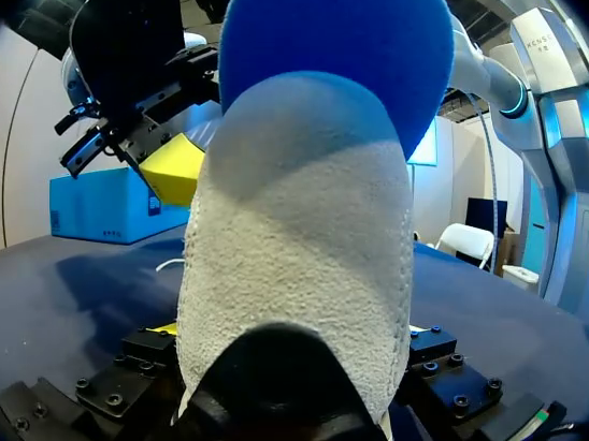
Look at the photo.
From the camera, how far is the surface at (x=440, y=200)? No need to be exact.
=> The camera is 210 cm from the surface at (x=440, y=200).
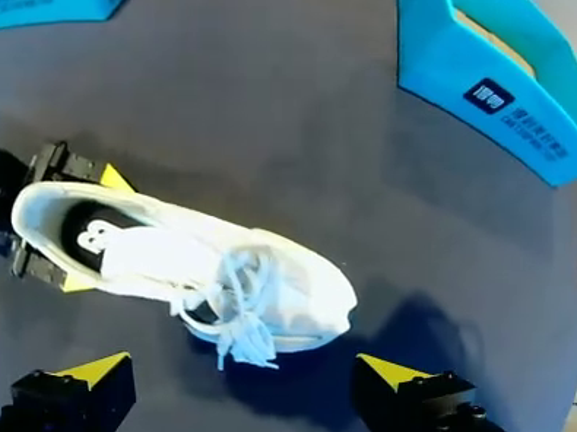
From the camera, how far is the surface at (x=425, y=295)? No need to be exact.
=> The camera is 32 cm from the surface at (x=425, y=295).
